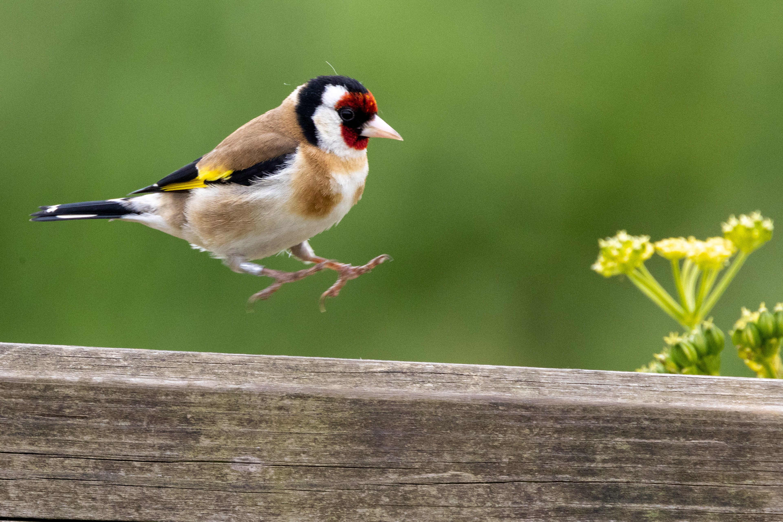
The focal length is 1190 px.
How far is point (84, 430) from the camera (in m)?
0.291
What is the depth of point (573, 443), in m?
0.295
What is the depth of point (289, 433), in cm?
29.3
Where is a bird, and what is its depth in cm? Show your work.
Location: (265, 185)
Opposite edges: (34, 219), (397, 135)
Span in pixels = sqrt((397 - 34)^2 + (219 - 135)^2) = 373 px
Physical span ≈ 12.3 cm
Distance from the camera = focal length * physical span / span in pixels = 1190 * 12.3 / 373 = 39.2 cm
